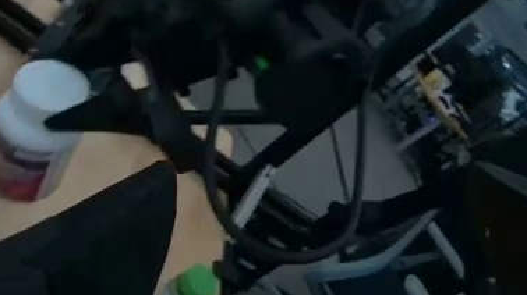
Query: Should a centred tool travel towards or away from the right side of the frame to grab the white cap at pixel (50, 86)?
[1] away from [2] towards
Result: [1]
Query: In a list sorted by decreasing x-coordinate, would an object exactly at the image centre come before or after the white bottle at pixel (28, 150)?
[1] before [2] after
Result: [1]
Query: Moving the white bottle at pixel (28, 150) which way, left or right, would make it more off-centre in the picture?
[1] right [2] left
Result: [2]
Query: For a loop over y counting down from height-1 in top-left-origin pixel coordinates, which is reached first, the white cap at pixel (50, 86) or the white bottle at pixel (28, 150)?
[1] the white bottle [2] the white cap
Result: [1]
